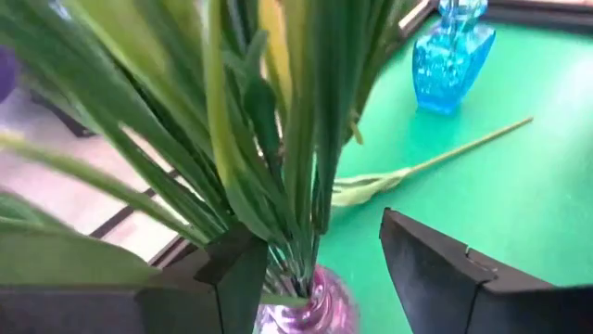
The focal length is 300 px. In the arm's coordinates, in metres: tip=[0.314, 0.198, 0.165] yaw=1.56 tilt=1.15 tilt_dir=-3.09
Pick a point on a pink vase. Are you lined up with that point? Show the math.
Pink vase: pixel (330, 315)
Spot straight below the gripper: (326, 222)
Offset right in the picture ≈ -0.004 m
Offset up in the picture ≈ -0.007 m
Picture right, in the arm's axes = (cos(yaw), sin(yaw)) = (cos(1.56), sin(1.56)) = (0.011, 1.000)
Picture up, in the arm's axes = (-sin(yaw), cos(yaw)) = (-1.000, 0.011)
Move = offset right * picture right + offset up * picture up = -0.004 * (0.011, 1.000) + (-0.007) * (-1.000, 0.011) = (0.007, -0.004) m
Target = tip + move = (0.314, 0.198) + (0.007, -0.004) = (0.321, 0.194) m
Length of the move = sqrt(0.007^2 + (-0.004)^2) = 0.008 m
Lined up (within 0.02 m)? 0.008 < 0.02, so yes
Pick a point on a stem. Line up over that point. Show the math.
Stem: pixel (505, 130)
Spot straight below the gripper: (326, 222)
Offset right in the picture ≈ 0.210 m
Offset up in the picture ≈ 0.216 m
Picture right, in the arm's axes = (cos(yaw), sin(yaw)) = (cos(1.56), sin(1.56)) = (0.011, 1.000)
Picture up, in the arm's axes = (-sin(yaw), cos(yaw)) = (-1.000, 0.011)
Move = offset right * picture right + offset up * picture up = 0.210 * (0.011, 1.000) + 0.216 * (-1.000, 0.011) = (-0.214, 0.212) m
Target = tip + move = (0.314, 0.198) + (-0.214, 0.212) = (0.100, 0.410) m
Length of the move = sqrt((-0.214)^2 + 0.212^2) = 0.301 m
Lined up before moving (within 0.02 m)? 0.301 >= 0.02, so no
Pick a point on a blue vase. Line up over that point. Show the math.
Blue vase: pixel (451, 50)
Spot straight below the gripper: (326, 222)
Offset right in the picture ≈ 0.145 m
Offset up in the picture ≈ 0.255 m
Picture right, in the arm's axes = (cos(yaw), sin(yaw)) = (cos(1.56), sin(1.56)) = (0.011, 1.000)
Picture up, in the arm's axes = (-sin(yaw), cos(yaw)) = (-1.000, 0.011)
Move = offset right * picture right + offset up * picture up = 0.145 * (0.011, 1.000) + 0.255 * (-1.000, 0.011) = (-0.253, 0.148) m
Target = tip + move = (0.314, 0.198) + (-0.253, 0.148) = (0.061, 0.346) m
Length of the move = sqrt((-0.253)^2 + 0.148^2) = 0.293 m
Lined up before moving (within 0.02 m)? 0.293 >= 0.02, so no
